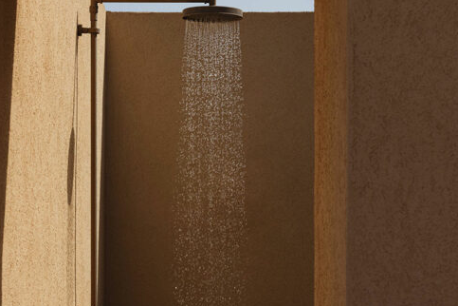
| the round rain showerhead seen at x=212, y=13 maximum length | 0.21 m |
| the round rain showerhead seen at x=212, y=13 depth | 3.23 m |
